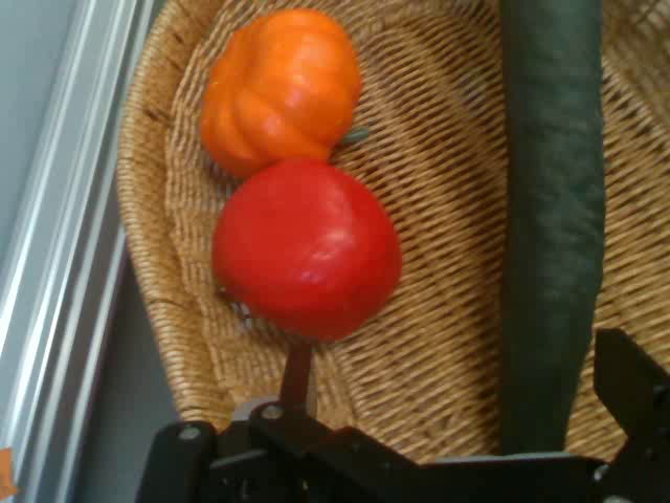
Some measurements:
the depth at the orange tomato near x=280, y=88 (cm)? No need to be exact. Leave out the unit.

27

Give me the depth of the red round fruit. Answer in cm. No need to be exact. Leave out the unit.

25

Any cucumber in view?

yes

